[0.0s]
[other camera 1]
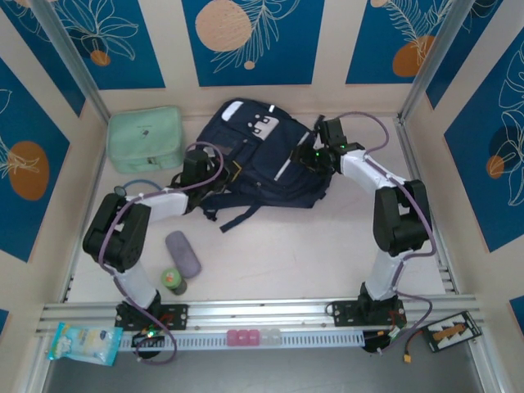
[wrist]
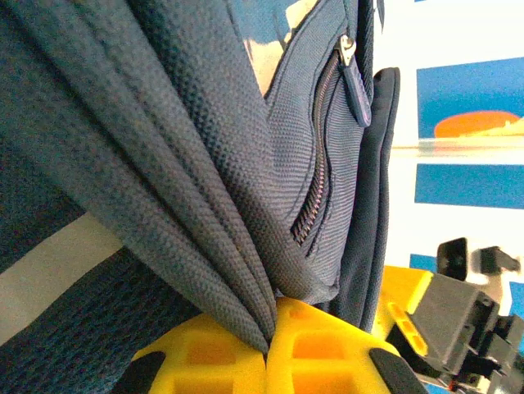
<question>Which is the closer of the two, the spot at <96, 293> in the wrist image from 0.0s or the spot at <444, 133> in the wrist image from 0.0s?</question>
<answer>the spot at <96, 293> in the wrist image from 0.0s</answer>
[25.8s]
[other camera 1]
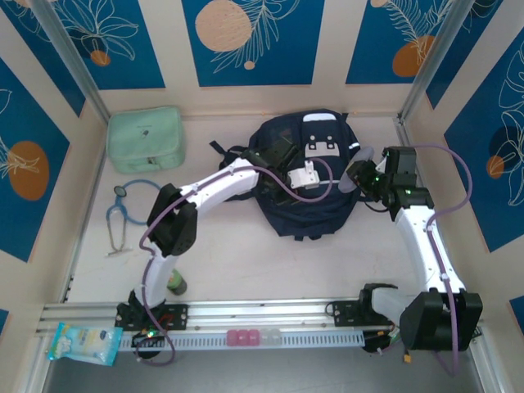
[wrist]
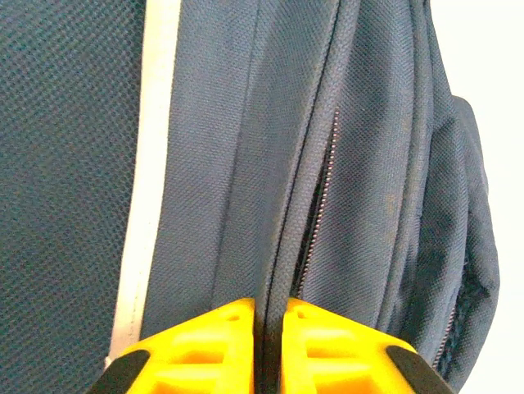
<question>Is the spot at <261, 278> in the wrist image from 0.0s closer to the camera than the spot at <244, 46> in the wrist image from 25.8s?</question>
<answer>yes</answer>
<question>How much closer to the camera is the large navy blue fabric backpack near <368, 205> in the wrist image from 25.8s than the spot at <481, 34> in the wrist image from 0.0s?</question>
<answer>0.310 meters</answer>
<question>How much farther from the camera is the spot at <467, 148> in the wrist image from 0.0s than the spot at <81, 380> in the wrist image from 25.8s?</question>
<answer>0.589 meters</answer>
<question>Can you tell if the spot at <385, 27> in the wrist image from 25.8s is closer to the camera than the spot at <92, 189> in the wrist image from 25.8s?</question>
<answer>no</answer>
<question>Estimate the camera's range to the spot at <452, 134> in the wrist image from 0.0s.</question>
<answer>0.663 meters</answer>
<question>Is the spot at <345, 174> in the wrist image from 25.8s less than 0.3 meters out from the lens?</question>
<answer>yes</answer>
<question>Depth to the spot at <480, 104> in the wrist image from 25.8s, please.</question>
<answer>0.206 meters</answer>
